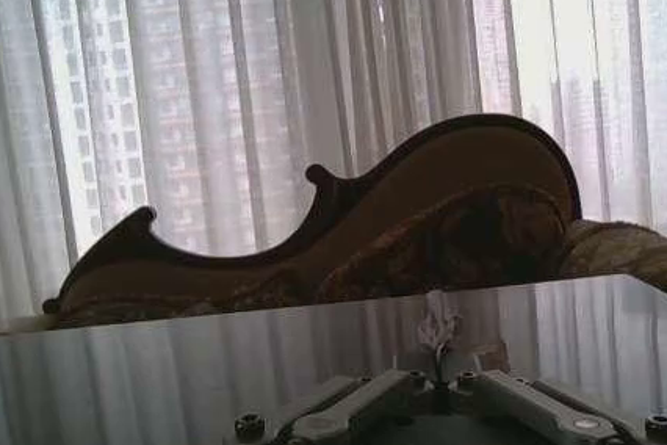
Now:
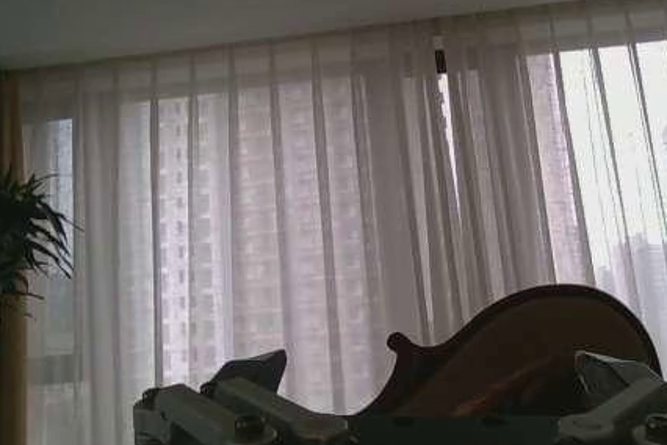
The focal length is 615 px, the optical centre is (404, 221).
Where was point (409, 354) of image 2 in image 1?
[330, 185]
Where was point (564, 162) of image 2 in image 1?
out of view
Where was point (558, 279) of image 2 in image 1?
[484, 108]
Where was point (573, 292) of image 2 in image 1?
[499, 122]
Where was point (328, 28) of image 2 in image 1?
out of view
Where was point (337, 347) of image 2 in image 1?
[257, 181]
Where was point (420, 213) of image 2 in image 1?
[342, 38]
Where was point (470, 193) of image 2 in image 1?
[396, 16]
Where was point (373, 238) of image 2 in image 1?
[291, 66]
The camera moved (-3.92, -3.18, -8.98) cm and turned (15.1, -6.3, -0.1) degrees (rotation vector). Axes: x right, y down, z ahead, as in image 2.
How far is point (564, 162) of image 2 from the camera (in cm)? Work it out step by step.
Same point in image 1: out of view, so can't triangulate
Estimated depth ≈ 268.0 cm
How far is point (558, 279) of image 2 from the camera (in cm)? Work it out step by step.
Same point in image 1: (484, 108)
Lens distortion: small
Without the rotation = (484, 108) rotated by (-15.1, 6.3, 0.1) degrees = (553, 271)
Disparity in y = 271 − 279 = -8 px, too small to triangulate
Estimated depth ≈ 256.4 cm
